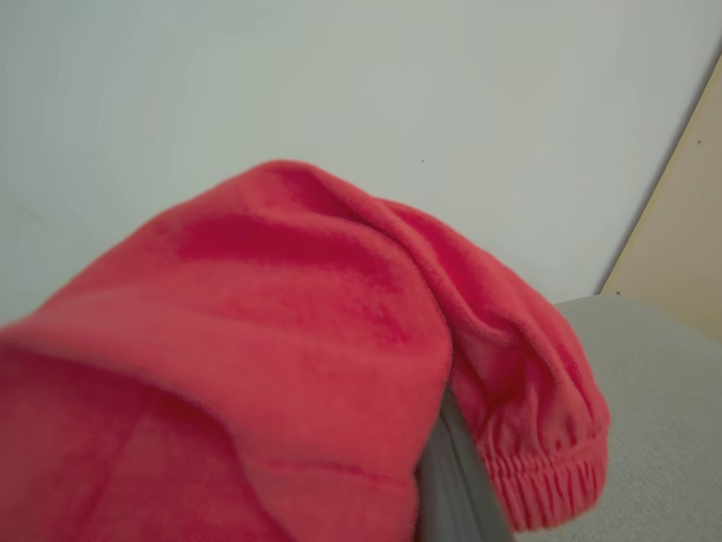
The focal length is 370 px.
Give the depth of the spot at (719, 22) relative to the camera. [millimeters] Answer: 657 mm
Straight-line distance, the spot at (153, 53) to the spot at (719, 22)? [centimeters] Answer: 99.0 cm
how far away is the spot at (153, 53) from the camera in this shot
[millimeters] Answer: 429 mm
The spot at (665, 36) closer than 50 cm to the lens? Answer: nope
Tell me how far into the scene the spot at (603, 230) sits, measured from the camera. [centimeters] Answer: 84.3 cm
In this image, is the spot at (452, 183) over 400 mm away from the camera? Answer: yep
